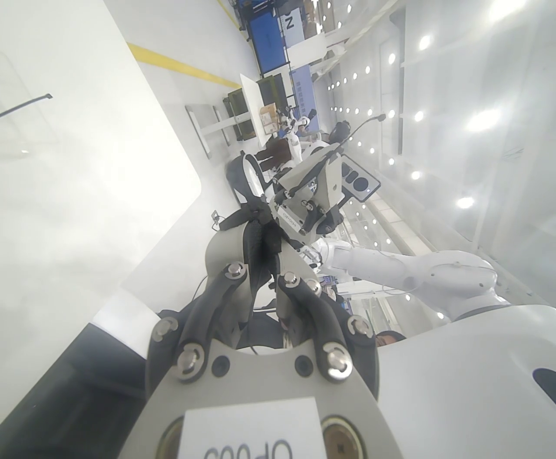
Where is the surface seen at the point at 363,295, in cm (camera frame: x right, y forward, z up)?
(238.1, 480.8, -167.4)

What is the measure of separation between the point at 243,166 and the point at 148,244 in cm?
200.2

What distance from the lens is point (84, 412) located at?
0.44m

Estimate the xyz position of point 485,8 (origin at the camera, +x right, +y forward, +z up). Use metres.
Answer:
(3.093, 2.733, 3.099)

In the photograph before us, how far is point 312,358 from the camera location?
0.06 meters

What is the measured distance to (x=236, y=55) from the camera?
3.59 meters

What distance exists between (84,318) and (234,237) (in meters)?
0.28

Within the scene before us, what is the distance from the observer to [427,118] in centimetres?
399.5

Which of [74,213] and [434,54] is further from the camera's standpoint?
[434,54]

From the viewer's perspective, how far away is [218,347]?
66 millimetres

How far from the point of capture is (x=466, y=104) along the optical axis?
3256 mm

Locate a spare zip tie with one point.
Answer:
(26, 104)

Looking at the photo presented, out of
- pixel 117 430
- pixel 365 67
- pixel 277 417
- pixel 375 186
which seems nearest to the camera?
pixel 277 417

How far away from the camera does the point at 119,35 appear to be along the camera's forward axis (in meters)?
0.41

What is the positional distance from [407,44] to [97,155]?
6156 millimetres

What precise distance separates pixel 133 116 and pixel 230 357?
0.51 metres

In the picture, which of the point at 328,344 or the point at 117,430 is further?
the point at 117,430

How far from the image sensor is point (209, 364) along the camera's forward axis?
0.06m
